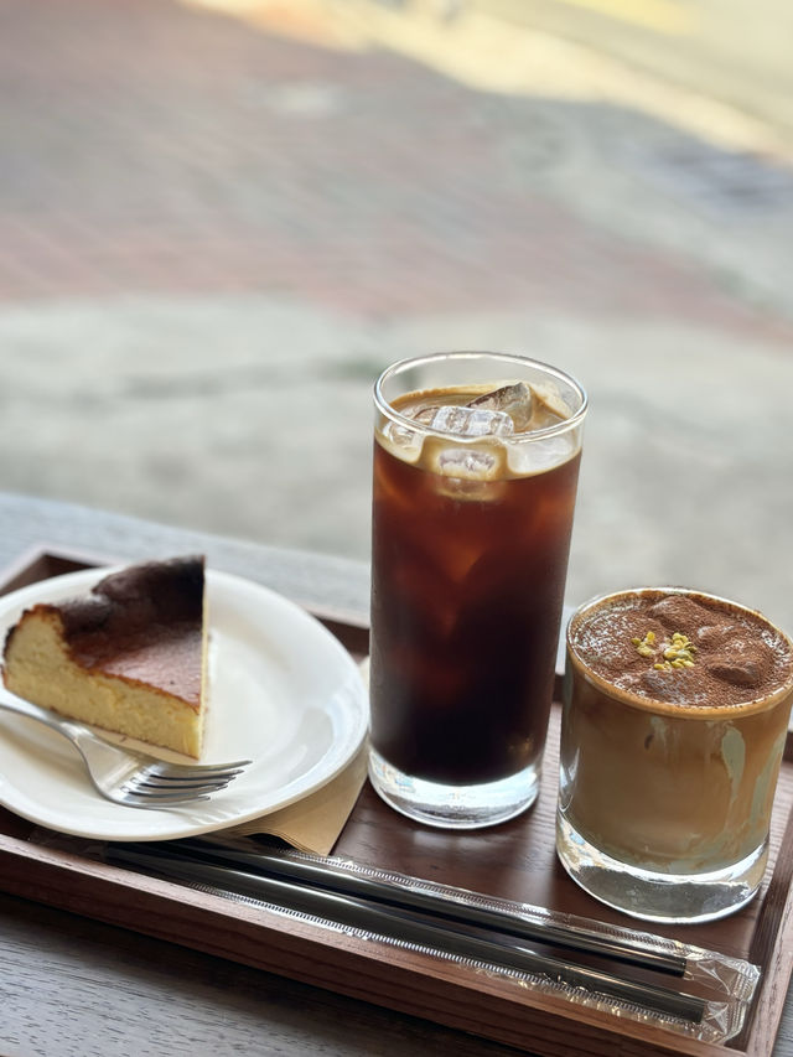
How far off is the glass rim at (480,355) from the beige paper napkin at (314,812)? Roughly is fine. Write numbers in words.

one hundred fifty-five millimetres

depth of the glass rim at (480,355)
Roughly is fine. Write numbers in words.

five hundred ninety millimetres

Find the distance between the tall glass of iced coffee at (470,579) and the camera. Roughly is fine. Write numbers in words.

five hundred sixty-three millimetres

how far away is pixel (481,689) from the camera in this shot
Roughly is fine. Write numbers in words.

five hundred seventy-nine millimetres

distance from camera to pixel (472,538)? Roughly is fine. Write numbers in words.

five hundred sixty millimetres

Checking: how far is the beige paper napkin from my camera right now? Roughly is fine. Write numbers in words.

five hundred eighty-six millimetres

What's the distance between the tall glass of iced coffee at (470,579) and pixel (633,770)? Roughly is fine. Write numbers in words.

seventy-six millimetres

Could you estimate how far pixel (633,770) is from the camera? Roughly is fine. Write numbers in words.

five hundred thirty-eight millimetres

